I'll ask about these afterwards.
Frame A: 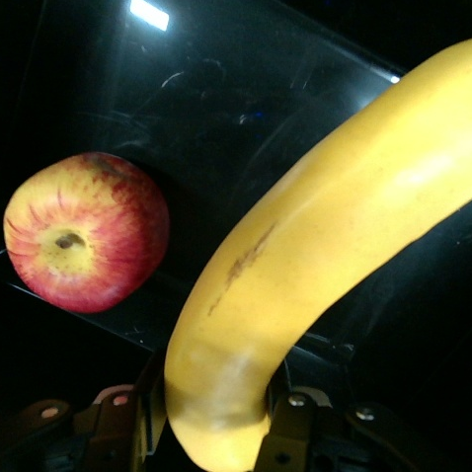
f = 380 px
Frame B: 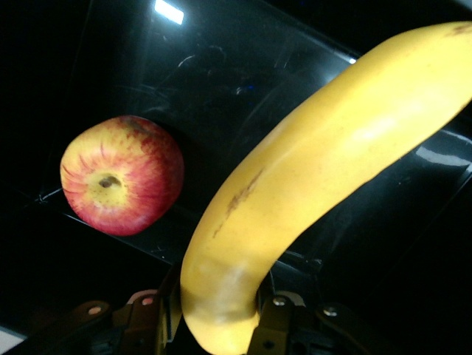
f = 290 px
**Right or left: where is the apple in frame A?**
left

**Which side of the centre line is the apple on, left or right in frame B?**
left

